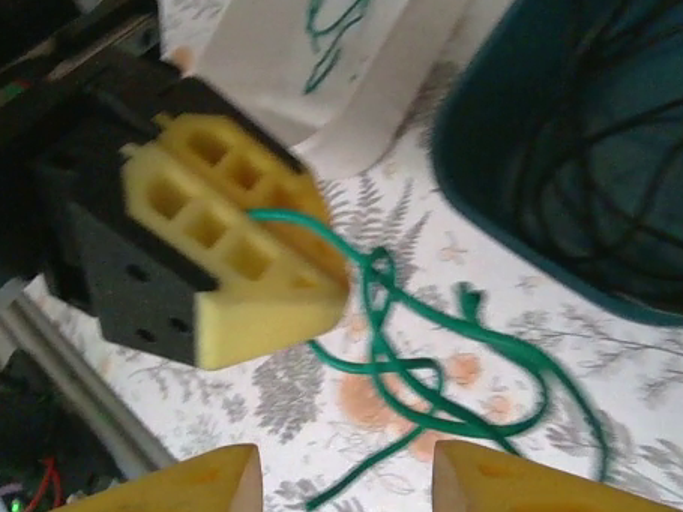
* **measured depth of the spot at pixel (302, 213) (cm):** 14.5
* **farther from viewpoint the spot at pixel (8, 262) vs the spot at pixel (452, 200):** spot at pixel (452, 200)
* **the spot at pixel (276, 467) depth value (cm):** 35.5
* **the spot at pixel (333, 84) distance from viewpoint (cm):** 42.3
